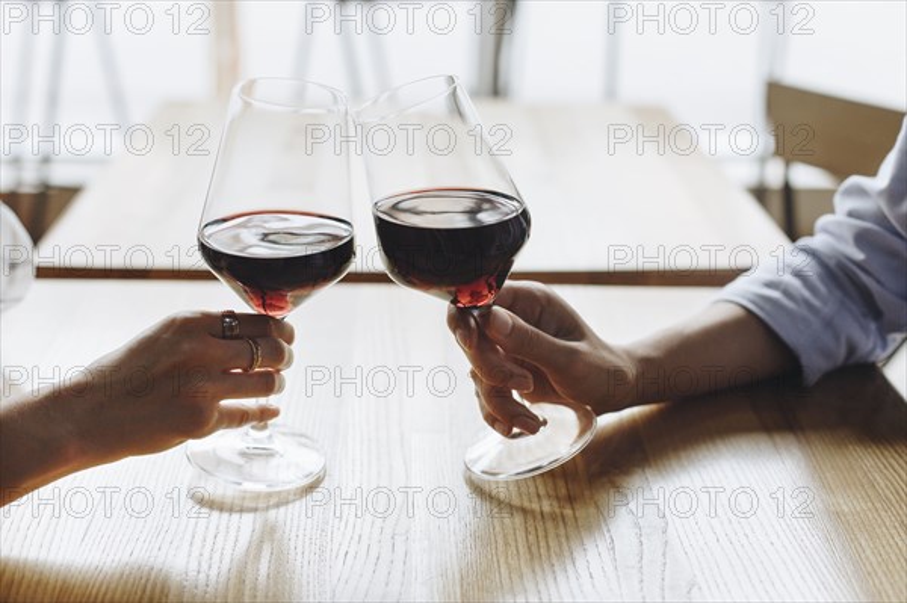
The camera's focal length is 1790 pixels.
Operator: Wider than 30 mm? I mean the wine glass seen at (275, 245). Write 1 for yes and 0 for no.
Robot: 1
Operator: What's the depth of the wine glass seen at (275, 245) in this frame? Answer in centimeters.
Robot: about 96.7 cm
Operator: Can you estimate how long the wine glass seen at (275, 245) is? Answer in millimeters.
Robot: about 225 mm
